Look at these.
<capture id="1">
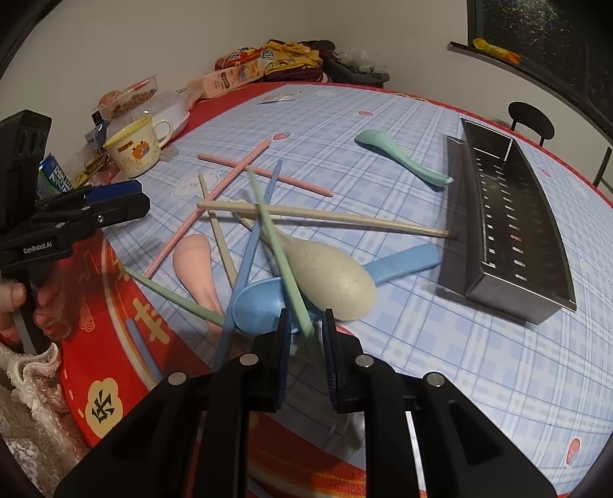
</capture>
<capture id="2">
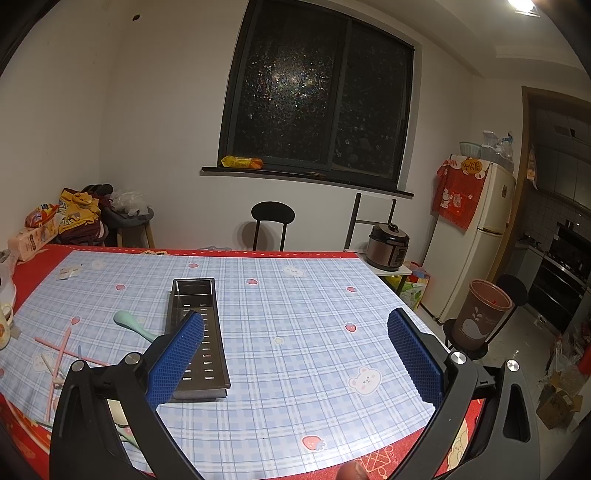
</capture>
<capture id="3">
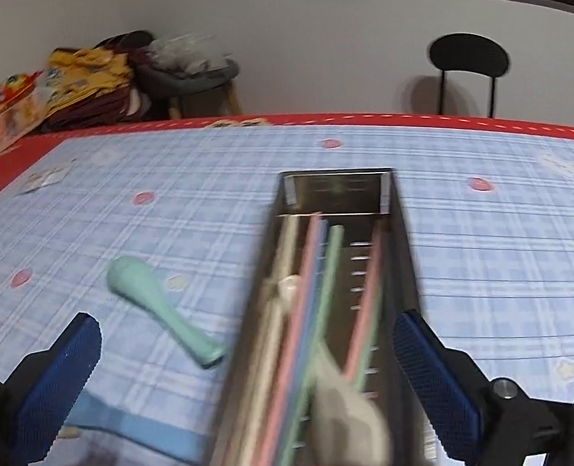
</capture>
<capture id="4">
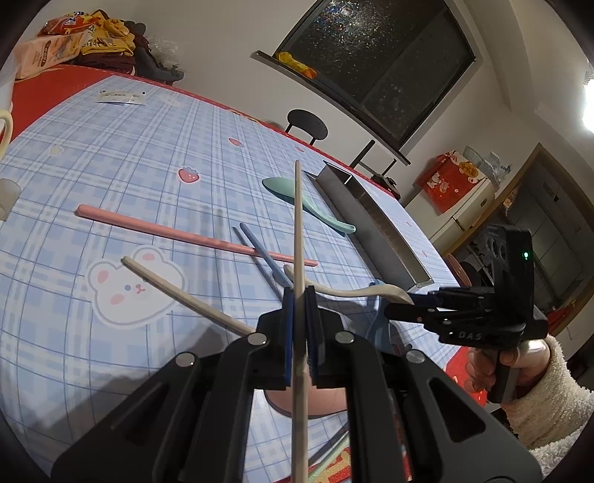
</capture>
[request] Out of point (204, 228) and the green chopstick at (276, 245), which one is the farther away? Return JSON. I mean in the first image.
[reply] {"value": "point (204, 228)"}
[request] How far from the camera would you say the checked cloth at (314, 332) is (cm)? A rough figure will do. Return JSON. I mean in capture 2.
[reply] {"value_cm": 44}
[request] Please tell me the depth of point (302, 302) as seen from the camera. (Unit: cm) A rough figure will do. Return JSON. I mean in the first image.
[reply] {"value_cm": 13}
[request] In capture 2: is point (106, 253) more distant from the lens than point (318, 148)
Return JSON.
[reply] {"value": false}
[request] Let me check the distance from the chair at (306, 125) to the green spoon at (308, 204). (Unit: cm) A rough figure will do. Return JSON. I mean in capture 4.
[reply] {"value_cm": 100}
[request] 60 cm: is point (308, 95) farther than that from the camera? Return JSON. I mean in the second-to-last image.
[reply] {"value": true}
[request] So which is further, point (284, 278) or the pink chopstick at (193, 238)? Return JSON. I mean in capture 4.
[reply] {"value": "point (284, 278)"}
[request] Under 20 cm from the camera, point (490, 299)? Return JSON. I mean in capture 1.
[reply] {"value": true}
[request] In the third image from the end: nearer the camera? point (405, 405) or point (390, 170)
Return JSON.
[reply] {"value": "point (405, 405)"}
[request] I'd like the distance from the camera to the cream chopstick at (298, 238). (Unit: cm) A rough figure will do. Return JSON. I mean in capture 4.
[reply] {"value_cm": 14}
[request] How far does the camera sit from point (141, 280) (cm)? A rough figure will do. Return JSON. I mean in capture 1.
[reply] {"value_cm": 18}
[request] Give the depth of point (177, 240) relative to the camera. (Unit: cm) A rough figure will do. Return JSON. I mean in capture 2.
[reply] {"value_cm": 135}
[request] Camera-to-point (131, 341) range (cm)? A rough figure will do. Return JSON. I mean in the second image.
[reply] {"value_cm": 31}
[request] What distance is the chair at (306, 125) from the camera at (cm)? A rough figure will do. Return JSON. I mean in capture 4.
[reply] {"value_cm": 113}
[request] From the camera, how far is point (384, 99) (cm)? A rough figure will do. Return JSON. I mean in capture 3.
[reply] {"value_cm": 116}
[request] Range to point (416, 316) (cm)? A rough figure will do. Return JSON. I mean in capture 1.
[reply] {"value_cm": 14}
